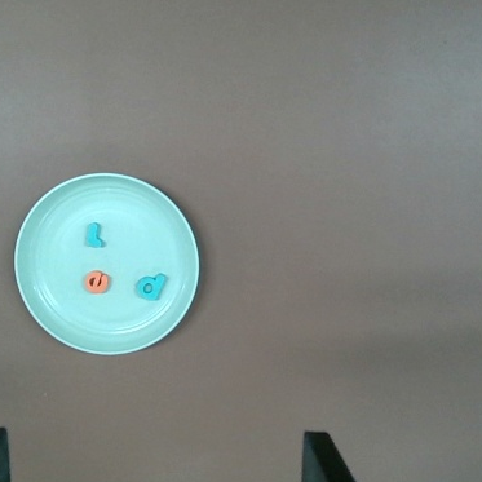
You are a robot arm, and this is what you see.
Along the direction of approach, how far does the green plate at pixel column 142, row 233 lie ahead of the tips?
About 39.7 cm along the axis.
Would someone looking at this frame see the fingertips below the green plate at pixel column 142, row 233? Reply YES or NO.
YES.
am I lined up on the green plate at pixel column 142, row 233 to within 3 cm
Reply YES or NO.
NO
